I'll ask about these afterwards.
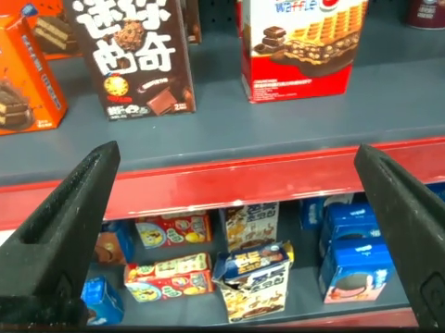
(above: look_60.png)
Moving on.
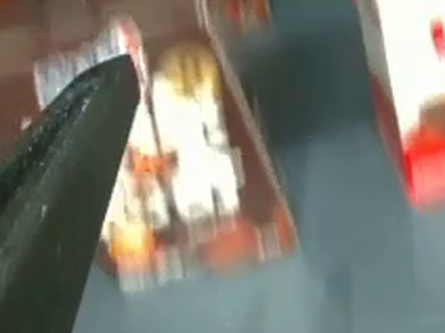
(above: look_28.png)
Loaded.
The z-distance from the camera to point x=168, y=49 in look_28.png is 23.5 cm.
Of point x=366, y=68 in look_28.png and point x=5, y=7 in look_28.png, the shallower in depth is point x=5, y=7 in look_28.png.
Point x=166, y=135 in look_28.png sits 26.7 cm from the camera.
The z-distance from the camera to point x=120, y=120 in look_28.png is 12.1 cm.
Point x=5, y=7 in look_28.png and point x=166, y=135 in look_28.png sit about 7.0 cm from each other.
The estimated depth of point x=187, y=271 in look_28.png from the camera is 34.2 cm.
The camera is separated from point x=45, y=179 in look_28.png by 9.9 cm.
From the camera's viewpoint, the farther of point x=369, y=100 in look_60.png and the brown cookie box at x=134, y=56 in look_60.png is point x=369, y=100 in look_60.png.
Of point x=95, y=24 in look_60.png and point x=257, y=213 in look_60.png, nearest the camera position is point x=95, y=24 in look_60.png.
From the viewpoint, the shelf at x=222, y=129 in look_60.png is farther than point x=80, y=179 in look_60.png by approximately 18.6 cm.
